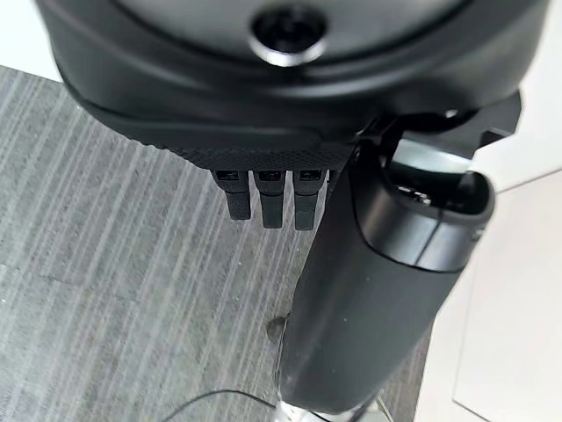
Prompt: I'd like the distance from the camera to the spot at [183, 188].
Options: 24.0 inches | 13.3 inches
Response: 24.0 inches

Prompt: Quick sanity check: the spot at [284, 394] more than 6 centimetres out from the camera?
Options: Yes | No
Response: Yes

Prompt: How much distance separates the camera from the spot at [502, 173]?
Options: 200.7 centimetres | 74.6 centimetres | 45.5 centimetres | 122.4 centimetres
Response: 45.5 centimetres

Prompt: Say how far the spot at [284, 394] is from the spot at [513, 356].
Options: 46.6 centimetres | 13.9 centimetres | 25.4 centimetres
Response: 46.6 centimetres

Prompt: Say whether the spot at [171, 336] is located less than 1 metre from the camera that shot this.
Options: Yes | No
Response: Yes

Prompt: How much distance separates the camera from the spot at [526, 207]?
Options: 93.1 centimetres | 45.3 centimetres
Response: 45.3 centimetres

